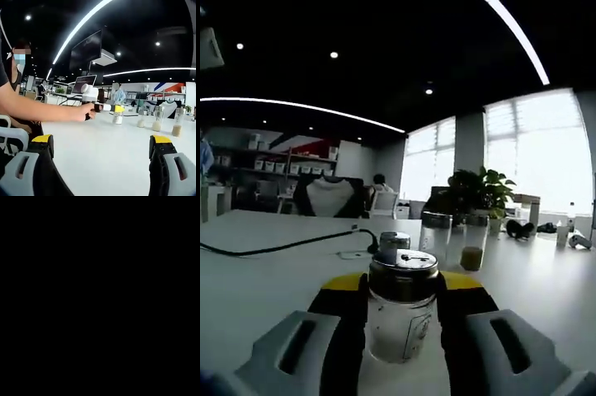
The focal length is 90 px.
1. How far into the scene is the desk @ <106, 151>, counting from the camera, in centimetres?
17 cm
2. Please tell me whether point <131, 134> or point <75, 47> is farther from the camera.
Point <75, 47>
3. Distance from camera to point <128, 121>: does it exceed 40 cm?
Yes
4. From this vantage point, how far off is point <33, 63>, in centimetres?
455 cm
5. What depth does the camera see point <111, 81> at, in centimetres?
612 cm
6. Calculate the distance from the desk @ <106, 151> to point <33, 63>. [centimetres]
689 cm
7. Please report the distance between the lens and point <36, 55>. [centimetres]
362 cm
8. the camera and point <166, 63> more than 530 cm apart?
No
